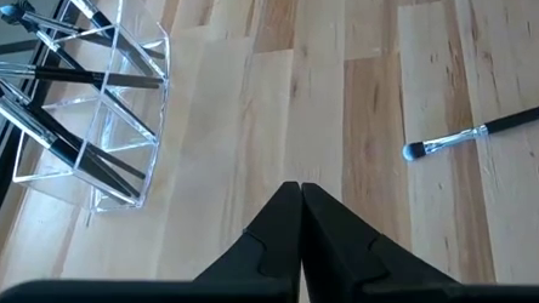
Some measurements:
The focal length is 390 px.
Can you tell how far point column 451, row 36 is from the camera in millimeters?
295
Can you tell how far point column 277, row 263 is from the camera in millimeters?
63
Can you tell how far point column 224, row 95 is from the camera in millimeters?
341
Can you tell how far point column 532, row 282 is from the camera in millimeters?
215
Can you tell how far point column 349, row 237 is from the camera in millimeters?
74
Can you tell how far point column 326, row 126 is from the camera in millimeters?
296
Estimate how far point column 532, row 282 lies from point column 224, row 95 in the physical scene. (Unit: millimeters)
253
